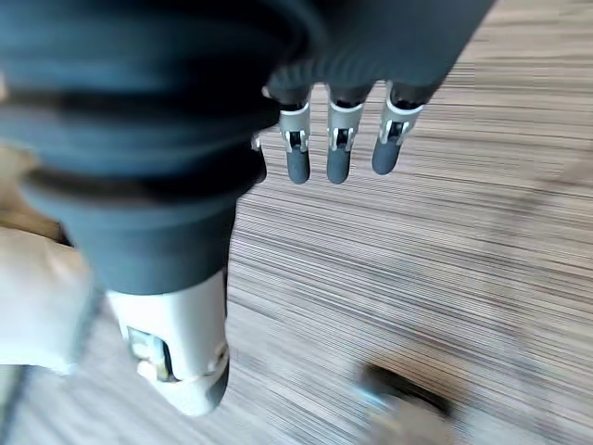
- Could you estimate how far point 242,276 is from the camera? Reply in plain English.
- Relative to the camera, point 242,276 sits at a depth of 28.8 in.
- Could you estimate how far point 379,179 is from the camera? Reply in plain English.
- Relative to the camera, point 379,179 sits at a depth of 25.2 in.
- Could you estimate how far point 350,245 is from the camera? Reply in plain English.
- Relative to the camera, point 350,245 sits at a depth of 25.1 in.
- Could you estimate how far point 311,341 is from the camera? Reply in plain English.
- Relative to the camera, point 311,341 sits at a depth of 24.7 in.
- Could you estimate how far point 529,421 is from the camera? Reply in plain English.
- Relative to the camera, point 529,421 sits at a depth of 18.1 in.
